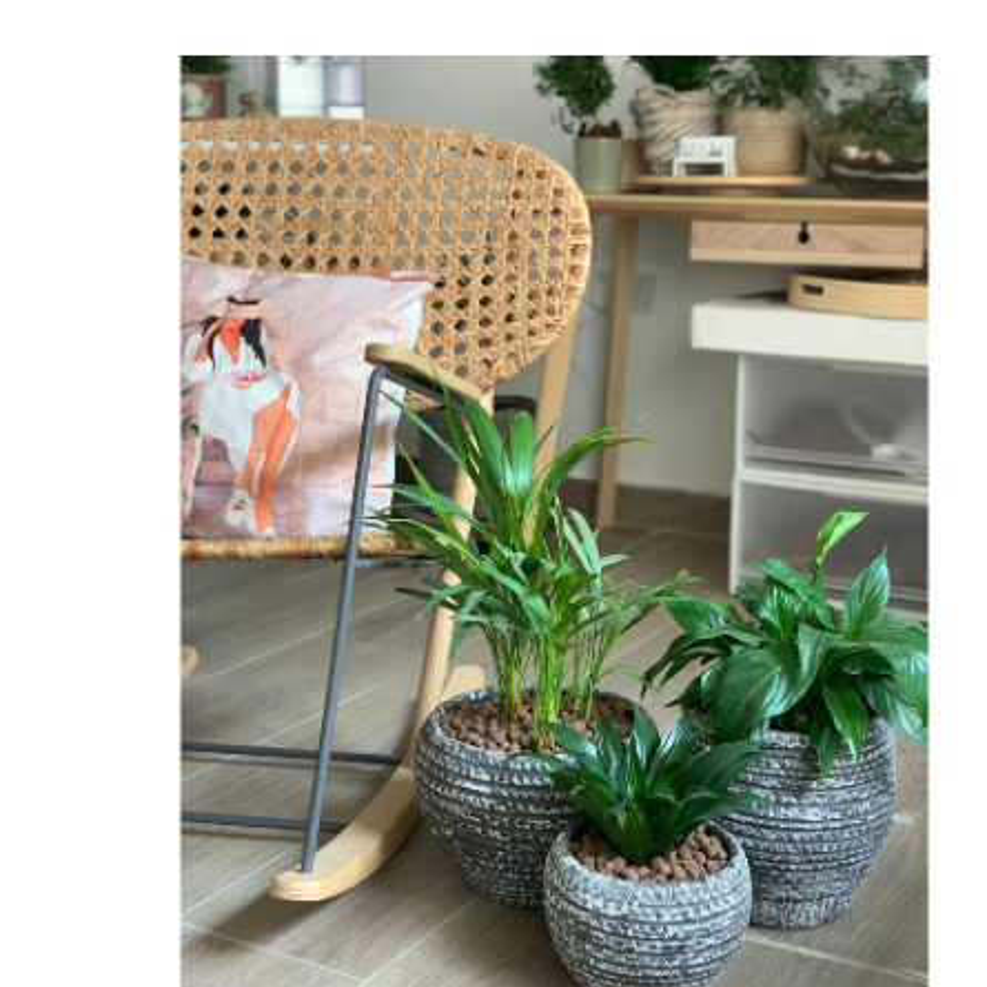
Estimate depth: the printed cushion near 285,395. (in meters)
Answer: That's 2.753m.
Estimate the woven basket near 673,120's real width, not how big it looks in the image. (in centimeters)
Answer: Best guess: 15.5cm.
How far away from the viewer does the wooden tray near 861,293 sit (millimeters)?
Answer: 3552mm or so.
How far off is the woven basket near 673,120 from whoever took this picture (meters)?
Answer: It's 3.863m away.
